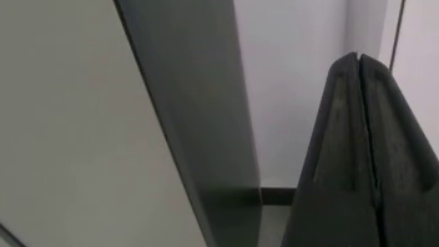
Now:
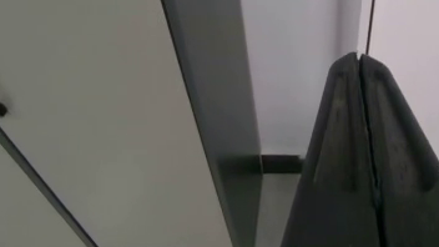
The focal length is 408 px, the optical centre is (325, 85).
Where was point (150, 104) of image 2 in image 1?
[133, 171]
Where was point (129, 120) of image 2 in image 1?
[110, 186]
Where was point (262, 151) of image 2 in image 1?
[262, 183]
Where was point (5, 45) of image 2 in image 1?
out of view
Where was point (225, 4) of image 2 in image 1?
[220, 45]
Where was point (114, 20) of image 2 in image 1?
[87, 90]
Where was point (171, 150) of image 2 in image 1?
[158, 213]
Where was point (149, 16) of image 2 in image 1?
[127, 87]
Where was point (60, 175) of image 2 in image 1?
[38, 235]
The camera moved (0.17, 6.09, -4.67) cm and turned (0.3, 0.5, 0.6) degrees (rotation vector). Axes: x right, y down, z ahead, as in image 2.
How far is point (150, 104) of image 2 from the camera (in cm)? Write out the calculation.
Match in image 1: (133, 171)
Lens distortion: small
Without the rotation = (133, 171) rotated by (-0.3, -0.5, -0.6) degrees = (129, 176)
Disparity in y = 176 − 104 = 72 px
Pixels from centre = 176 − 85 = 91 px
Depth = (focal length × move down − pixels from centre × move ahead) / disparity = (408 × 6.09 − 91 × (-4.67)) / 72 = (2484.72 − (-424.97)) / 72 = 2909.69 / 72 = 40.4 cm
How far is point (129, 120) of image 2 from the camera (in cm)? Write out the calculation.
Match in image 1: (110, 186)
Lens distortion: small
Without the rotation = (110, 186) rotated by (-0.3, -0.5, -0.6) degrees = (106, 191)
Disparity in y = 191 − 120 = 71 px
Pixels from centre = 191 − 85 = 106 px
Depth = (focal length × move down − pixels from centre × move ahead) / disparity = (408 × 6.09 − 106 × (-4.67)) / 71 = (2484.72 − (-495.02)) / 71 = 2979.74 / 71 = 42.0 cm
